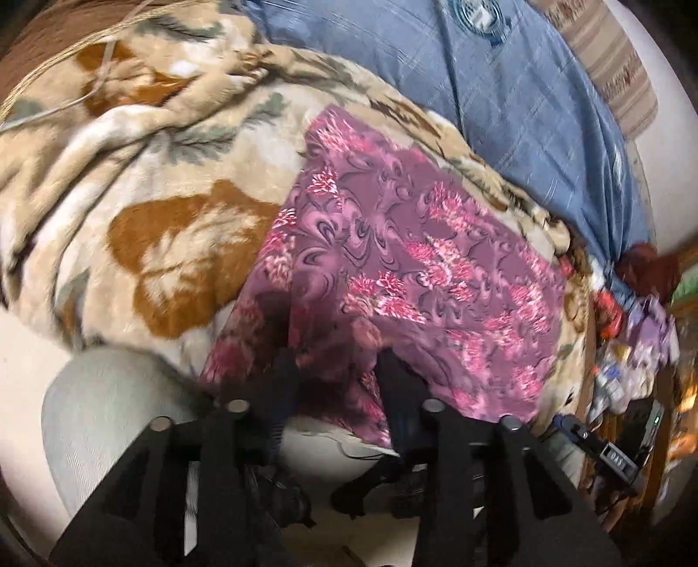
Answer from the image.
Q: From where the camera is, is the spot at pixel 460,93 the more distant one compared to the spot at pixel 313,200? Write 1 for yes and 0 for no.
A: 1
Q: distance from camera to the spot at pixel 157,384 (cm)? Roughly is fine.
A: 13
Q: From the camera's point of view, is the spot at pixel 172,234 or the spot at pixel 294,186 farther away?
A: spot at pixel 294,186
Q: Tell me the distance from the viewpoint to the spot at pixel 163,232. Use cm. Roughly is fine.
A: 17
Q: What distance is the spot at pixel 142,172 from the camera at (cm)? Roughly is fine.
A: 17
